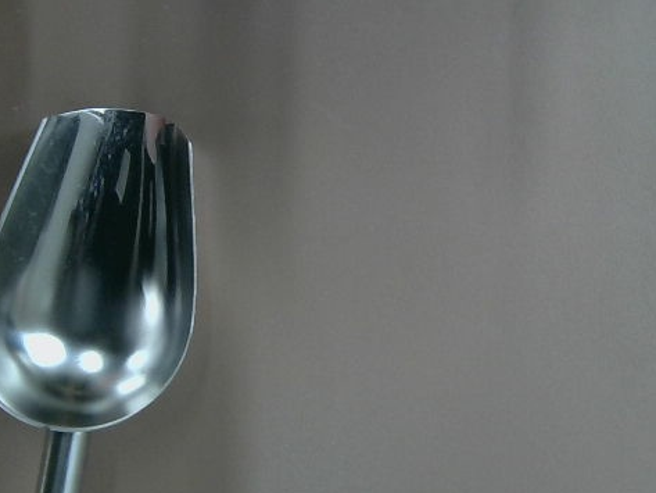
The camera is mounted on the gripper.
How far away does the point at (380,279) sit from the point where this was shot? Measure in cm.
32.7 cm or so.
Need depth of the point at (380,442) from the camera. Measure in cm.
Its depth is about 33.4 cm.
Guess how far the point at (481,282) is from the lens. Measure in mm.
The point at (481,282) sits about 327 mm away.
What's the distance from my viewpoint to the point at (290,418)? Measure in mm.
The point at (290,418) sits about 333 mm away.
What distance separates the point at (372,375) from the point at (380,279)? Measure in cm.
Around 5.0 cm.
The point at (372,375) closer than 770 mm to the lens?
Yep.
